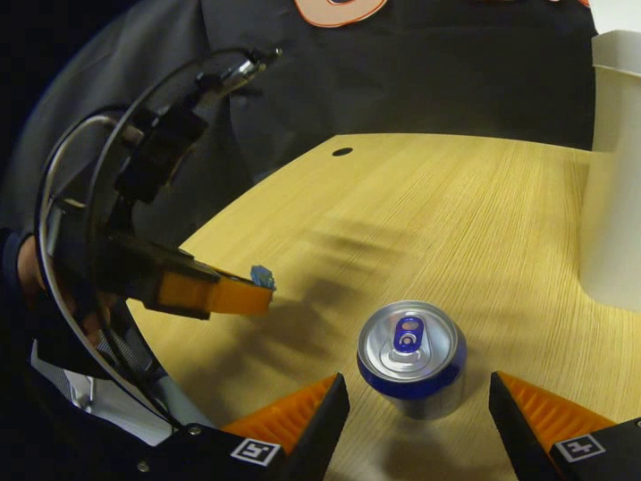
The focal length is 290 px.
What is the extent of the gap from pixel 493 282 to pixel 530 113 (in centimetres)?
39.9

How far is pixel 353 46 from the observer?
47.9cm

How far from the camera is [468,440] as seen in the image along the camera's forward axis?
150 mm

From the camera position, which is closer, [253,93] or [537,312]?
[537,312]

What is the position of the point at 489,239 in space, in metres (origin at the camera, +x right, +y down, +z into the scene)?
(0.201, -0.004, 0.301)

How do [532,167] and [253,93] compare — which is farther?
[253,93]

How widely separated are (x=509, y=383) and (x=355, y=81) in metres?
0.680

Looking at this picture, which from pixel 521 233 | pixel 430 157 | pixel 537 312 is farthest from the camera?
pixel 430 157

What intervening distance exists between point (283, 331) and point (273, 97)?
665mm

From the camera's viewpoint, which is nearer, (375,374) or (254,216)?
(375,374)

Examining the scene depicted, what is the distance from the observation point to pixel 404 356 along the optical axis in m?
0.129

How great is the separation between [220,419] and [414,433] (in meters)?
0.209

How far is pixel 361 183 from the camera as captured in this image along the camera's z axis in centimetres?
50.6

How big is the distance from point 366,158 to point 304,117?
27.6 centimetres

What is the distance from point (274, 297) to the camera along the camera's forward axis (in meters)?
0.355

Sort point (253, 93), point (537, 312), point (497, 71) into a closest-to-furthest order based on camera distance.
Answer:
point (537, 312) → point (497, 71) → point (253, 93)

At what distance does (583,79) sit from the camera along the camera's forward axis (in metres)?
0.243

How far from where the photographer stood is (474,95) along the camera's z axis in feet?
1.397

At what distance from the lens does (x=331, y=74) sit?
582mm

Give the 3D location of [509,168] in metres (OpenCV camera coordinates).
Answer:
(0.307, -0.148, 0.394)

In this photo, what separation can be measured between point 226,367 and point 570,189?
0.553 metres

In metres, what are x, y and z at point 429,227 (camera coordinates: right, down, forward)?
(0.143, -0.021, 0.358)

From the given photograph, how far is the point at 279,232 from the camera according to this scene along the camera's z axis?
472mm
